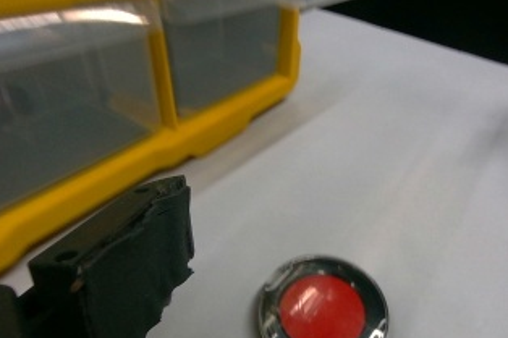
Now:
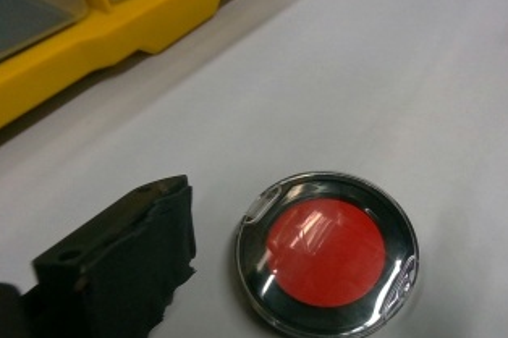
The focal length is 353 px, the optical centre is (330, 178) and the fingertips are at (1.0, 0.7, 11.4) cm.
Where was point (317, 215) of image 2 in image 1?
[317, 286]
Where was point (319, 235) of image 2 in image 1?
[318, 300]
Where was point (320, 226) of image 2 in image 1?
[319, 294]
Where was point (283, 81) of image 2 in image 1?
[295, 184]
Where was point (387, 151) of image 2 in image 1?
[370, 242]
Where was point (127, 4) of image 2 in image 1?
[188, 123]
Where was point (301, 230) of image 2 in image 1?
[306, 296]
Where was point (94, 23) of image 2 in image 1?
[164, 137]
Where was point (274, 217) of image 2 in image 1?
[286, 286]
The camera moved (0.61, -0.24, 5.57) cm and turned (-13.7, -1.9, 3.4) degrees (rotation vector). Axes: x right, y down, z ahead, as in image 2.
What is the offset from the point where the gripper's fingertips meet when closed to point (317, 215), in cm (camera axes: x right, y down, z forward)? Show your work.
Match in image 1: (317, 286)
Lens distortion: small
With the camera's turn undone = (317, 286) rotated by (13.7, 1.9, -3.4) degrees = (333, 199)
Parallax in x = 333 − 317 = 16 px
Pixels from centre = 333 − 330 = 3 px
Depth = (focal length × move right − pixels from centre × move ahead) ÷ parallax = (353 × 0.61 − 3 × 5.57) ÷ 16 = (215.33 − 16.71) ÷ 16 = 198.62 ÷ 16 = 12.4 cm
Right of the camera = (x − centre x) × depth ÷ focal length = (317 − 330) × 12.4 ÷ 353 = -0.5 cm
Down from the camera = (y − centre y) × depth ÷ focal length = (215 − 178) × 12.4 ÷ 353 = 1.3 cm
Offset = (right, down, depth) − fingertips = (-0.5, 1.3, 12.4) − (1.0, 0.7, 11.4) = (-1.5, 0.6, 1.0) cm
If I closed now, would that point be between the fingertips? maybe
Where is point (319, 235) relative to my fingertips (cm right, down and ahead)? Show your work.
Match in image 1: (318, 300)
Lens distortion: small
With the camera's turn undone = (318, 300) rotated by (13.7, 1.9, -3.4) degrees = (335, 211)
Parallax in y = 211 − 235 = -24 px
Pixels from centre = 211 − 178 = 33 px
Depth = (focal length × move down − pixels from centre × move ahead) ÷ parallax = (353 × (-0.24) − 33 × 5.57) ÷ (-24) = (-84.72 − 183.81) ÷ (-24) = -268.53 ÷ (-24) = 11.2 cm
Right of the camera = (x − centre x) × depth ÷ focal length = (319 − 330) × 11.2 ÷ 353 = -0.3 cm
Down from the camera = (y − centre y) × depth ÷ focal length = (235 − 178) × 11.2 ÷ 353 = 1.8 cm
Offset = (right, down, depth) − fingertips = (-0.3, 1.8, 11.2) − (1.0, 0.7, 11.4) = (-1.3, 1.1, -0.2) cm
If I closed now, would that point be between the fingertips? yes
